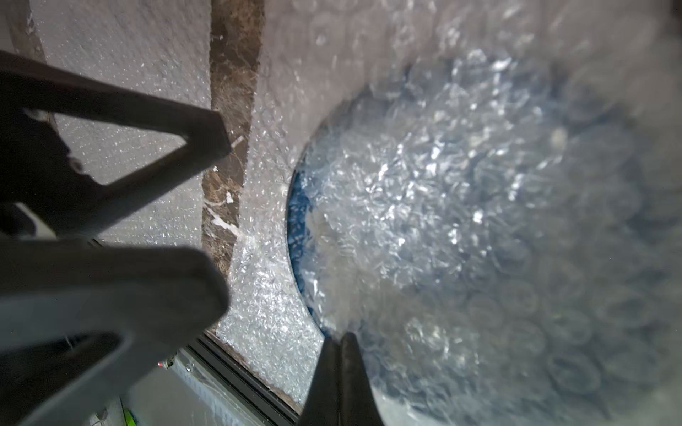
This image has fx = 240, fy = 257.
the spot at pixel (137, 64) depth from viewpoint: 21cm.
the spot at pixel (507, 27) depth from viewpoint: 9cm.
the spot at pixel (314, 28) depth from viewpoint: 13cm.
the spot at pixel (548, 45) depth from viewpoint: 9cm.
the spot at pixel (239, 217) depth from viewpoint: 20cm.
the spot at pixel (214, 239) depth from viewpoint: 23cm.
